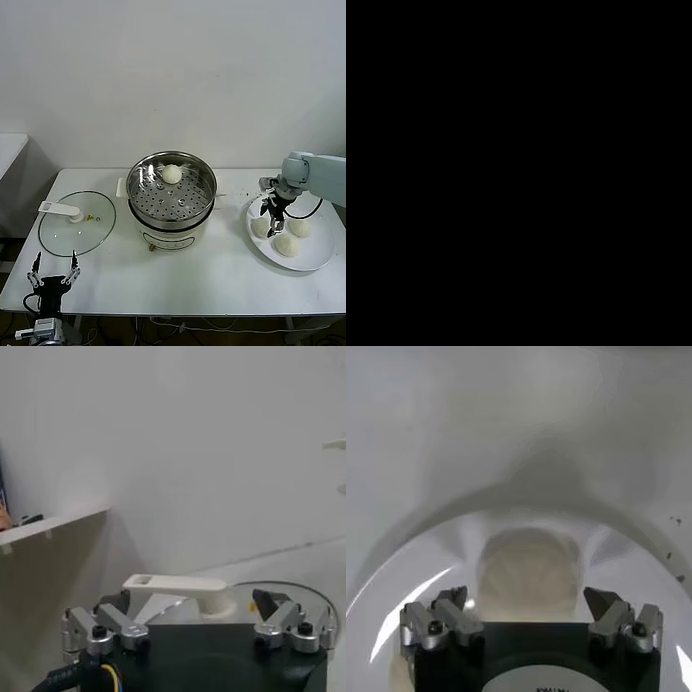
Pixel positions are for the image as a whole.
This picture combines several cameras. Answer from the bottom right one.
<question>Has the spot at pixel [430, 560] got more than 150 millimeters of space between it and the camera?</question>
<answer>Yes.</answer>
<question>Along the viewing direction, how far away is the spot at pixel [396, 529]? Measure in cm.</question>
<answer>26.4 centimeters.</answer>
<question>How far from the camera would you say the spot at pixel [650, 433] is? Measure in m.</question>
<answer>0.269 meters.</answer>
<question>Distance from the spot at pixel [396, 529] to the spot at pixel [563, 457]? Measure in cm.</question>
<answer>15.8 centimeters.</answer>
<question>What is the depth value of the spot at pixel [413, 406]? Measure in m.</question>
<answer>0.266 meters.</answer>
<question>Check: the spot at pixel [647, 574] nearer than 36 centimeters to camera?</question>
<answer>Yes.</answer>
